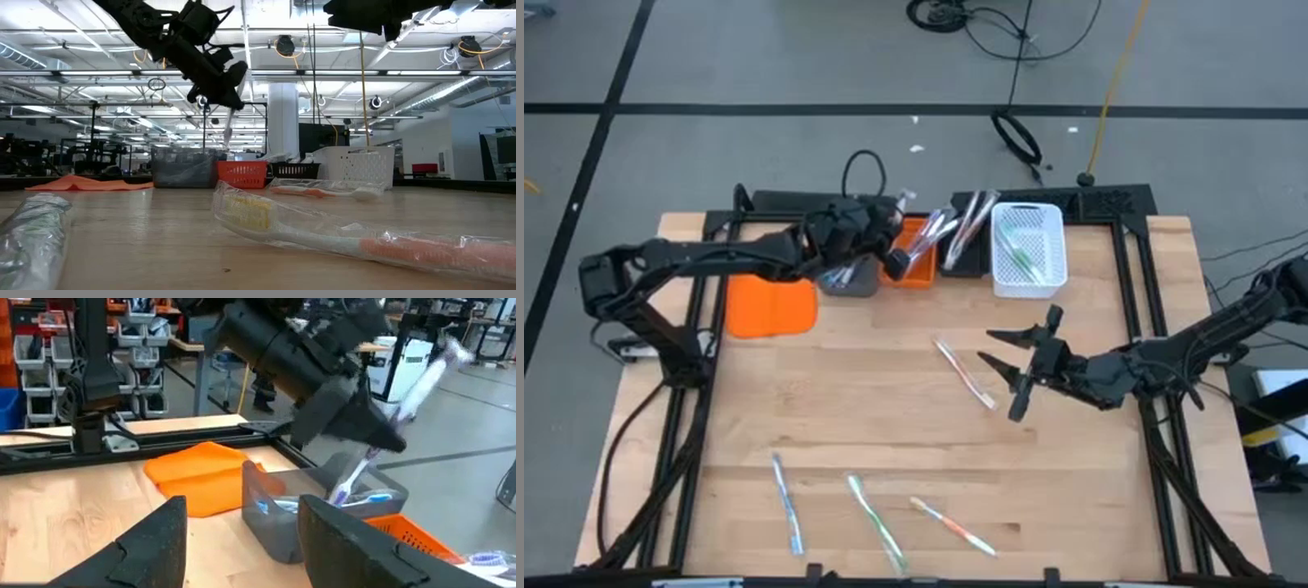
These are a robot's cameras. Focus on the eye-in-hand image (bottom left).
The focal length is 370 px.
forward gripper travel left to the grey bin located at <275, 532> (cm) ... 29.2
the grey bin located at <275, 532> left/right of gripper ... right
